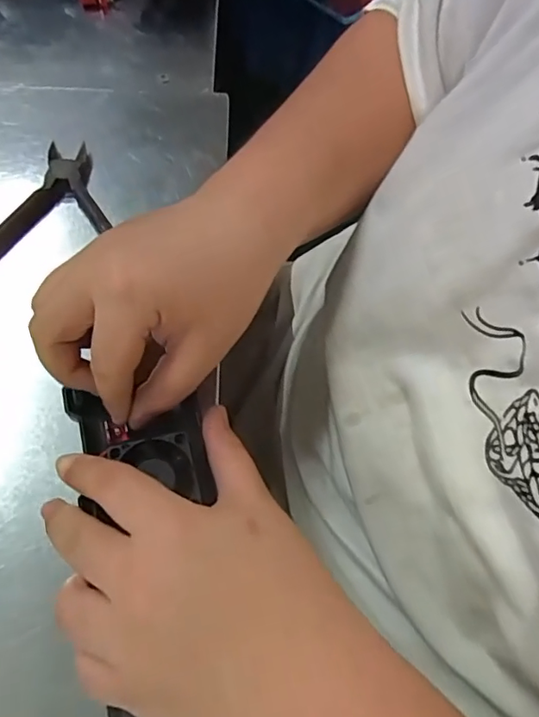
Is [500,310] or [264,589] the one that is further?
[500,310]

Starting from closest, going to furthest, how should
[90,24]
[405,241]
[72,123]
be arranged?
[405,241], [72,123], [90,24]

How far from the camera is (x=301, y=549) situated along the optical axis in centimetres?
22.9

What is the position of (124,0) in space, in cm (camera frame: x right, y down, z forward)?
(-12.5, -30.8, 43.0)

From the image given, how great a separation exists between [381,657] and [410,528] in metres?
0.091

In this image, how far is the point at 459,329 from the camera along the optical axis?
267mm

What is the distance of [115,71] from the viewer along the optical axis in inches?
15.75

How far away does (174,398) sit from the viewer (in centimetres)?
25.8

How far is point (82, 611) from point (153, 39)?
43.1 centimetres

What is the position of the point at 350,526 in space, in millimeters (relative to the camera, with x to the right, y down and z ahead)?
(48, 103, 344)

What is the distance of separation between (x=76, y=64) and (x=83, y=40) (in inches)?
1.47

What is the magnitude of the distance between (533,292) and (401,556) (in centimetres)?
16.0

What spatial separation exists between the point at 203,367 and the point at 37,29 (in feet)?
1.227

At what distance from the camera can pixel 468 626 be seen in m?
0.291

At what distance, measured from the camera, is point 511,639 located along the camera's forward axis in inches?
10.32

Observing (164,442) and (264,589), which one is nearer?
(264,589)

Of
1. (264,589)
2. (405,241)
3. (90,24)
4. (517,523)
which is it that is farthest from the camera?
(90,24)

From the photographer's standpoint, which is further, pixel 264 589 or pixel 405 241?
pixel 405 241

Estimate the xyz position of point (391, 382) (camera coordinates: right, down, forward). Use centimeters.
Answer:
(6.5, 1.2, 30.5)

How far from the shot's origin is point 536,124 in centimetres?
22.2

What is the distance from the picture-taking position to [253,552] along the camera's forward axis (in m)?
0.214

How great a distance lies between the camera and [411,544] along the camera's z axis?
30.4cm

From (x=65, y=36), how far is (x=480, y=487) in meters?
0.458
